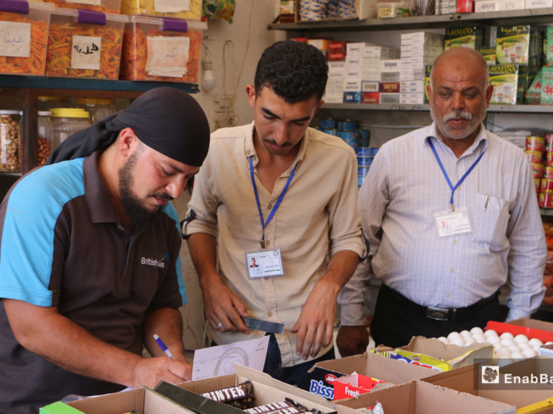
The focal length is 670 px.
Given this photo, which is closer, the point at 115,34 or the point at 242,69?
the point at 115,34

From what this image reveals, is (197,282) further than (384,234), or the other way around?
(197,282)

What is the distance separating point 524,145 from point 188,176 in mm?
2733

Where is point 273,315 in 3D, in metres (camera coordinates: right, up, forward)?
(-0.01, -0.37, 2.30)

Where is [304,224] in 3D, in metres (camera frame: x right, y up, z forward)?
(0.10, -0.06, 2.33)

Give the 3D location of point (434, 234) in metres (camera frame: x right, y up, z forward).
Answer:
(0.68, -0.12, 2.84)

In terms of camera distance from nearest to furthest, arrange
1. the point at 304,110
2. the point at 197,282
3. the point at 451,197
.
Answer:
the point at 304,110 < the point at 451,197 < the point at 197,282

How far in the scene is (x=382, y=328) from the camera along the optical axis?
3016mm

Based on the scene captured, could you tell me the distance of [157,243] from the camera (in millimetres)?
1953

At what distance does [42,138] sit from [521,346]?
209 cm

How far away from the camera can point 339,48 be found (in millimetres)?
4572

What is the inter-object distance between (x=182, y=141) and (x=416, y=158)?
5.06 ft

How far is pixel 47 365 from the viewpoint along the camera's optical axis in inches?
66.9

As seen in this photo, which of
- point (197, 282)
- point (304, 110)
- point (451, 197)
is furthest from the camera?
point (197, 282)

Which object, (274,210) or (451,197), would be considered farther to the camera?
(451,197)

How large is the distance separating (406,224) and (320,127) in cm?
201

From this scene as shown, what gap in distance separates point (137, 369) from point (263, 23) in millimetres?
3723

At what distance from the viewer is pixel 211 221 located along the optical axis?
2443 mm

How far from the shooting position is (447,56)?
2.99 meters

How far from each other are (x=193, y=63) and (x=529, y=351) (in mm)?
2142

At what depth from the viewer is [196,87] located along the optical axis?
344cm

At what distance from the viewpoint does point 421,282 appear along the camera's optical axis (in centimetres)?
284

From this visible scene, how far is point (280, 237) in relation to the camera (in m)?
2.32
